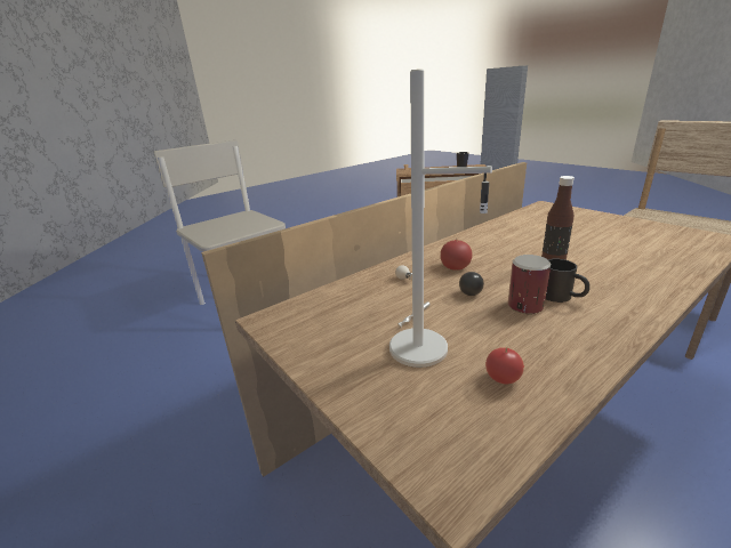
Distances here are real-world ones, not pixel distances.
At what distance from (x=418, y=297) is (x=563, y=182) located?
20.52 inches

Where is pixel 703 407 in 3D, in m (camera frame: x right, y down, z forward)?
(1.163, 0.459, 1.330)

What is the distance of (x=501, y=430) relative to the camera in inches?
21.82

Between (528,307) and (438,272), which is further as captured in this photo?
(438,272)

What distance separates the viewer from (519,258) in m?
0.81

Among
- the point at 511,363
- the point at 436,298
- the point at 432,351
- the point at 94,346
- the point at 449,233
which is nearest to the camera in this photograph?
the point at 511,363

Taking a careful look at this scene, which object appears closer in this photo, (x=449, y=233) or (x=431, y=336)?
(x=431, y=336)

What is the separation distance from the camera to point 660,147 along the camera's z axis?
1708mm

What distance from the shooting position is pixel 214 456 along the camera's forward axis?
4.180 feet

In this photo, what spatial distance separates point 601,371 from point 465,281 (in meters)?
0.32

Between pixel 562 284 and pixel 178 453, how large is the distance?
4.211 feet

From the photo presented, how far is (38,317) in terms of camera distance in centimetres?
219.3

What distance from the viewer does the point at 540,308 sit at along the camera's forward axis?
81.5 cm

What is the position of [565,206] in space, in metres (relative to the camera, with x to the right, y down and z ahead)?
(0.486, -0.165, 0.935)

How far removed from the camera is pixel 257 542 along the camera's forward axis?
1.02 metres

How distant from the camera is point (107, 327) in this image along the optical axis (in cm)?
205.5

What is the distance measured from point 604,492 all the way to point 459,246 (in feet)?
2.67
